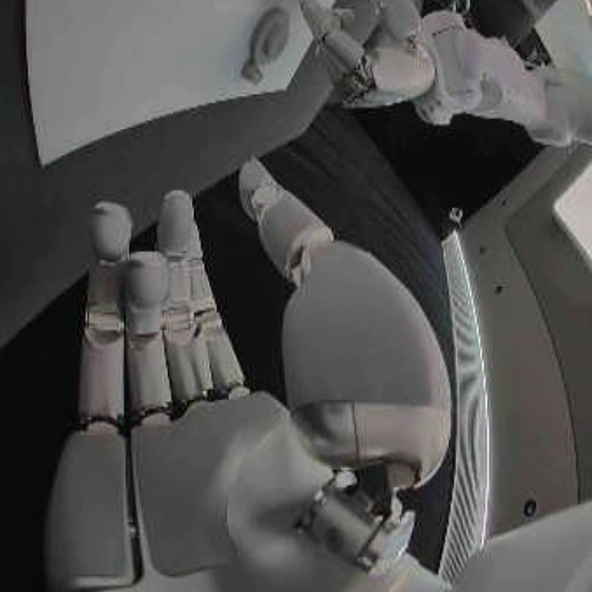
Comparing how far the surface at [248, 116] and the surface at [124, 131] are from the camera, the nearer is the surface at [124, 131].
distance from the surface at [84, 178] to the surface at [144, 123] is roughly 73 mm
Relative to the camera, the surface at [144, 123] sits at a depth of 166 mm.
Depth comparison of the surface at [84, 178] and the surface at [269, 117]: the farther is the surface at [269, 117].
